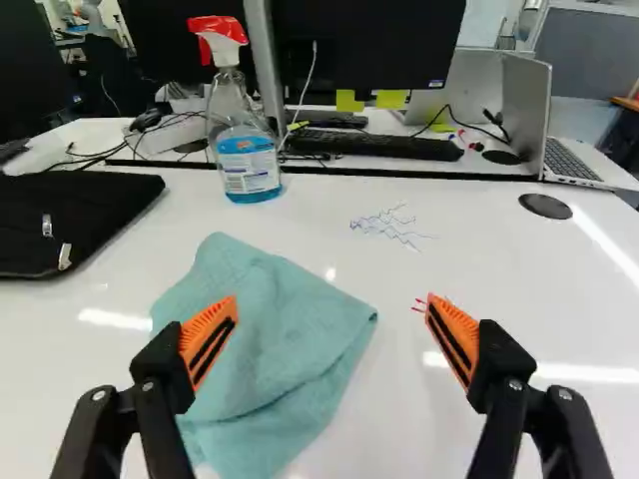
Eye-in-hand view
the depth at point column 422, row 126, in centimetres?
approx. 81.3 cm

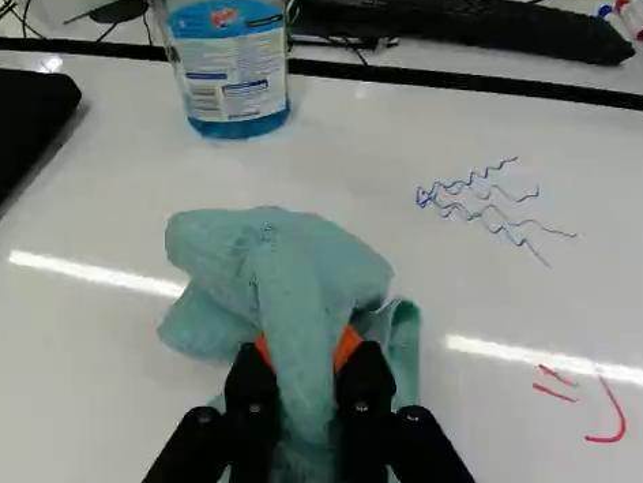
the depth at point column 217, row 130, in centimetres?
approx. 35.3 cm

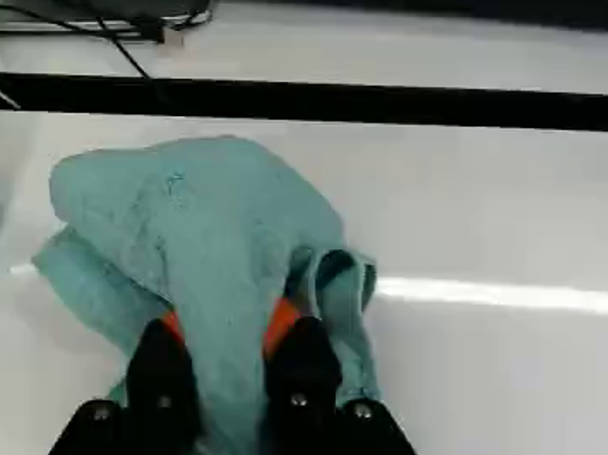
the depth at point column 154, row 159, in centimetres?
approx. 13.7 cm

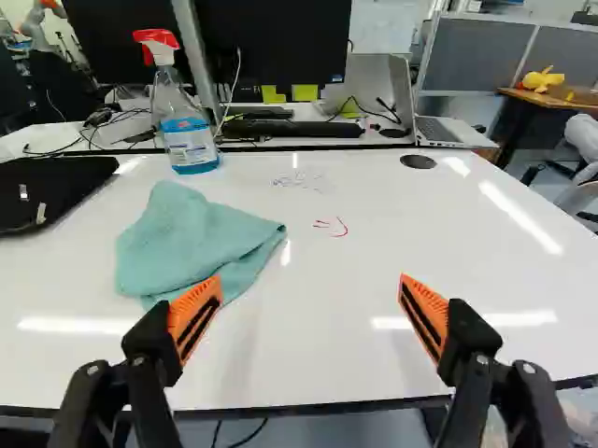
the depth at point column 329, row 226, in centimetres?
approx. 38.4 cm

